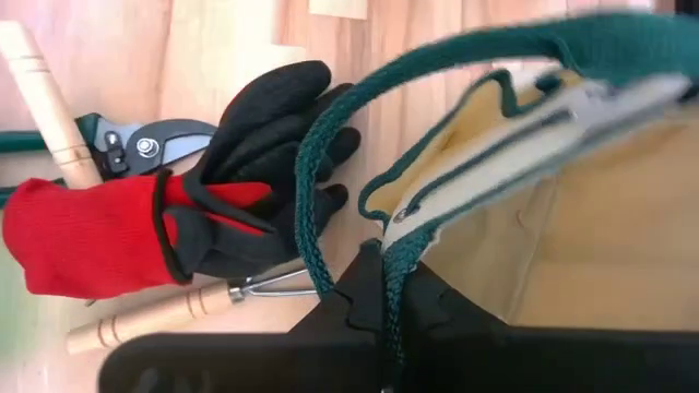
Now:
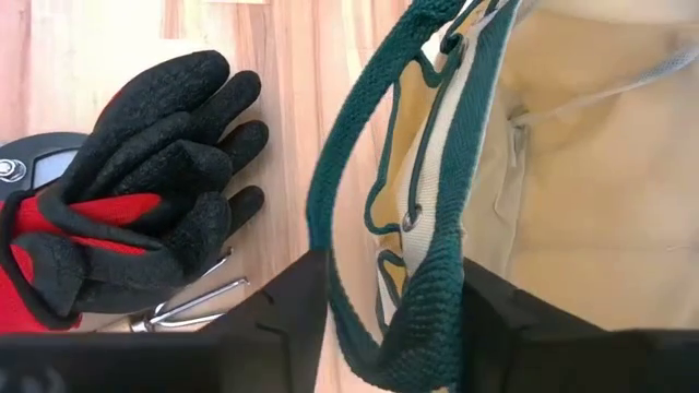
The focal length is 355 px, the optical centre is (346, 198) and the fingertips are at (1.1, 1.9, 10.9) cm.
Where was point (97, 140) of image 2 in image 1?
[224, 133]
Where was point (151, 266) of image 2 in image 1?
[263, 245]
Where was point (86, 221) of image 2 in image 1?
[218, 201]
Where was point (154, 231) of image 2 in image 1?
[265, 216]
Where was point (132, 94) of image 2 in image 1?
[251, 95]
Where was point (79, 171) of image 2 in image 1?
[210, 159]
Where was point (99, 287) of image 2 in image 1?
[215, 255]
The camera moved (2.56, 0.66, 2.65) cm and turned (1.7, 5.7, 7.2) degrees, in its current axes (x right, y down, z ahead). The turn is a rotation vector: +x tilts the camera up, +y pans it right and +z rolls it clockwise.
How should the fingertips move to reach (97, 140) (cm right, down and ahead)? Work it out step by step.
Same point in image 1: (224, 133)
Lens distortion: small
Corrected for the turn = (224, 133) rotated by (-1.7, -5.7, -7.2) degrees = (177, 160)
Parallax in x = 177 - 97 = 80 px
Pixels from centre = 177 - 346 = -169 px
Depth = (focal length * move right - pixels from centre * move ahead) / parallax = (355 * 2.56 - (-169) * 2.65) / 80 = (908.8 - (-447.85)) / 80 = 1356.65 / 80 = 17.0 cm
Right of the camera ≈ -12.1 cm
Down from the camera ≈ -2.8 cm
From the fingertips = (right, down, depth) - fingertips = (-12.1, -2.8, 17.0) - (1.1, 1.9, 10.9) = (-13.2, -4.7, 6.1) cm
If I closed now, would that point be between the fingertips? no
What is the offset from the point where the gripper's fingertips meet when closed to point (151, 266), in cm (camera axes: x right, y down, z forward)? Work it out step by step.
Same point in image 1: (263, 245)
Lens distortion: small
Corrected for the turn = (263, 245) rotated by (-1.7, -5.7, -7.2) degrees = (232, 270)
Parallax in x = 232 - 151 = 81 px
Pixels from centre = 232 - 346 = -114 px
Depth = (focal length * move right - pixels from centre * move ahead) / parallax = (355 * 2.56 - (-114) * 2.65) / 81 = (908.8 - (-302.1)) / 81 = 1210.9 / 81 = 14.9 cm
Right of the camera = (x - centre x) * depth / focal length = (151 - 346) * 14.9 / 355 = -8.2 cm
Down from the camera = (y - centre y) * depth / focal length = (266 - 198) * 14.9 / 355 = 2.9 cm
From the fingertips = (right, down, depth) - fingertips = (-8.2, 2.9, 14.9) - (1.1, 1.9, 10.9) = (-9.3, 1.0, 4.0) cm
If I closed now, would that point be between the fingertips? no
